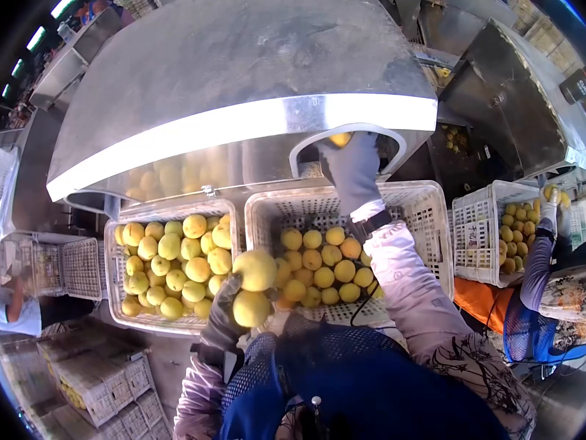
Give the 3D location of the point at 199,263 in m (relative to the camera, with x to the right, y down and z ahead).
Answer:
(-0.266, 0.121, 0.592)

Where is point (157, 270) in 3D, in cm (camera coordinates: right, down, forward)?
(-41.5, 14.9, 58.3)

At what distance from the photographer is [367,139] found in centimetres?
35.0

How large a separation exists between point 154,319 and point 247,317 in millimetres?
476

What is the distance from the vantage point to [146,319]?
1.878 feet

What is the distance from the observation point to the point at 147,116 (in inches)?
10.67

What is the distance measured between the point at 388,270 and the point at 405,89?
0.913 feet

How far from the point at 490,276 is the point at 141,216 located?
1.12 meters

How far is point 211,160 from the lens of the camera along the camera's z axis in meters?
0.62

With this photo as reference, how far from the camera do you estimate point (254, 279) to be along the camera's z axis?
1.122 feet

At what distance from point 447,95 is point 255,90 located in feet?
3.42

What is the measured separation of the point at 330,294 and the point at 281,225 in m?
0.30

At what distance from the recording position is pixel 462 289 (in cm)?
62.6

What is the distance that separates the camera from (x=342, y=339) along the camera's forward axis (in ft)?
0.91

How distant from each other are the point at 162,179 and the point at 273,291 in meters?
0.52

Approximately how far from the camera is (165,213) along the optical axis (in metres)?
0.57

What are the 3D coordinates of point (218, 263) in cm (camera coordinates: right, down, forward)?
(-19.8, 11.4, 56.8)

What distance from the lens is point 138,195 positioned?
2.027 feet
